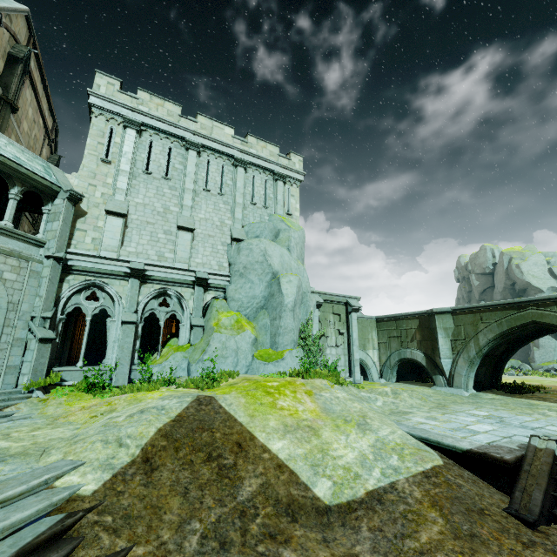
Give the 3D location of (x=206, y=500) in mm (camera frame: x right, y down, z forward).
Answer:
(-1350, 4182, 5238)

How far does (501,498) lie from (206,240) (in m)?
15.5

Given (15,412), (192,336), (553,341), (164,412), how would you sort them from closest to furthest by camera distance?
(164,412) < (15,412) < (192,336) < (553,341)

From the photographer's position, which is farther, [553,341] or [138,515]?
[553,341]

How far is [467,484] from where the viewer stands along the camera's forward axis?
6.23 m

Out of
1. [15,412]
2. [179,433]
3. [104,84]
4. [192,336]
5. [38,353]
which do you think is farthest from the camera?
[104,84]

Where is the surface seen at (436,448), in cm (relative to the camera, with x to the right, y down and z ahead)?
(425, 457, 749)

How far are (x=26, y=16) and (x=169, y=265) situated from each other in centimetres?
1678

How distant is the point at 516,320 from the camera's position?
46.5 feet

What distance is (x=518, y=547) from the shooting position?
4.57m

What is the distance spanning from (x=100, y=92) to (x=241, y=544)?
2032cm

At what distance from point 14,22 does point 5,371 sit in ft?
59.7

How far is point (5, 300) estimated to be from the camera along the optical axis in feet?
34.9

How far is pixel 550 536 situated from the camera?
496 centimetres

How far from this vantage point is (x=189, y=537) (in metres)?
4.49

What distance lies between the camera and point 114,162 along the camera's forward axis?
595 inches

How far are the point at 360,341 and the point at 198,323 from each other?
12.3 m

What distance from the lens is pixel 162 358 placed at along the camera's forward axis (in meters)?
14.0

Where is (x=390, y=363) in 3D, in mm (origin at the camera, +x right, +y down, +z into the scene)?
(8125, 6165, 20234)

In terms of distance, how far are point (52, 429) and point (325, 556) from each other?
794 centimetres

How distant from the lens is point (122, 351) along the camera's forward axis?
1268 centimetres

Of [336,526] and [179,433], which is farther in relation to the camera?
[179,433]

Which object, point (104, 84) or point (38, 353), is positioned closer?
point (38, 353)
